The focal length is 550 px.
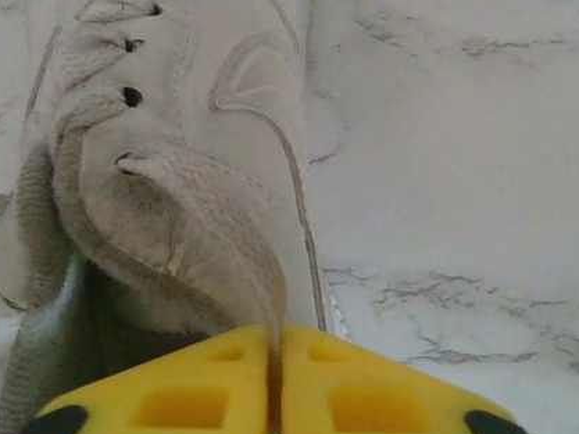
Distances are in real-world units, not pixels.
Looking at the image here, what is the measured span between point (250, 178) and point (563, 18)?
0.128m

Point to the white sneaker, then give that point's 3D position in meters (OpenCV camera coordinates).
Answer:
(178, 36), at (-0.022, -0.036, 0.107)

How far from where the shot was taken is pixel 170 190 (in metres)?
0.086

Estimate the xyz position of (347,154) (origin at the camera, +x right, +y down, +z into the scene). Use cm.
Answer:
(1.9, -2.1, 18.2)

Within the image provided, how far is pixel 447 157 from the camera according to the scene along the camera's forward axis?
176 mm

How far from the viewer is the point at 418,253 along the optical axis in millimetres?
178

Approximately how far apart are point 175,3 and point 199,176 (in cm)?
4.3

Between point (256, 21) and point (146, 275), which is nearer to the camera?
point (146, 275)

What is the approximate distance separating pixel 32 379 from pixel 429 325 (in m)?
0.121

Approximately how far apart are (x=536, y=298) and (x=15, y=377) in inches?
5.74

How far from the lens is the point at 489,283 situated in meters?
0.174

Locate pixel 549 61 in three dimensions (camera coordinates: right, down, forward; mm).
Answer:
(82, -49, 171)

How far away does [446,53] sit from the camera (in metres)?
0.177

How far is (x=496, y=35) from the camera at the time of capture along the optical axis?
0.174 meters

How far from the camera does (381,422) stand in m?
0.075

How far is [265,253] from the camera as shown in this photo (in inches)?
3.80

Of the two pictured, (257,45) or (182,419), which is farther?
(257,45)

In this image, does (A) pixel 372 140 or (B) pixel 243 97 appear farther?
(A) pixel 372 140
